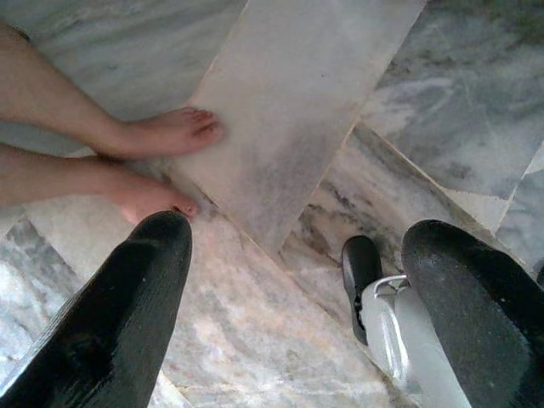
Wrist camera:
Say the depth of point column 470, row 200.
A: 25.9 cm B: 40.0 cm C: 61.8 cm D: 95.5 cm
C
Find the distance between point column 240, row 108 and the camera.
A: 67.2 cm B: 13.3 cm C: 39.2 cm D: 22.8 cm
A
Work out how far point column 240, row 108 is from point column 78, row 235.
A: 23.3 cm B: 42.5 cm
B
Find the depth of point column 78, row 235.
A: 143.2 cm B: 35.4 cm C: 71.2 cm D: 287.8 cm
C
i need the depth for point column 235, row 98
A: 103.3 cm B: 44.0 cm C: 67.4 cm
C
